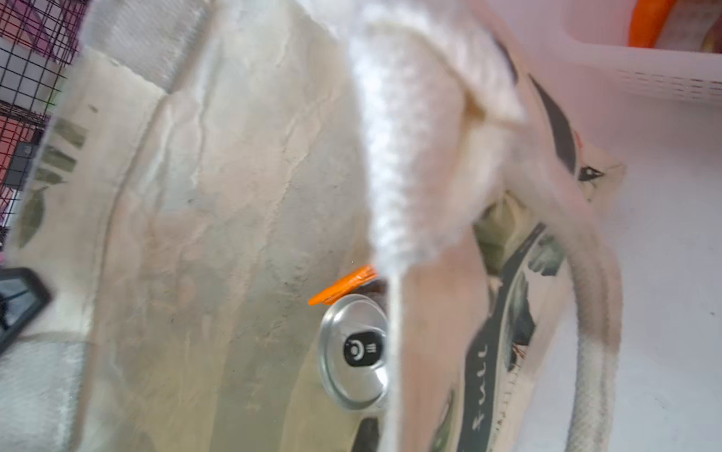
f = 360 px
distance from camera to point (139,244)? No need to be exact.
Approx. 0.16 m.
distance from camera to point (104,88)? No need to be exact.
Approx. 0.15 m.
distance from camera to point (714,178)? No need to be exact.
Approx. 0.25 m.
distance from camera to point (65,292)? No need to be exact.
Approx. 0.15 m.
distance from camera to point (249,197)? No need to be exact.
Approx. 0.19 m.
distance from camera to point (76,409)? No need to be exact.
Approx. 0.15 m.
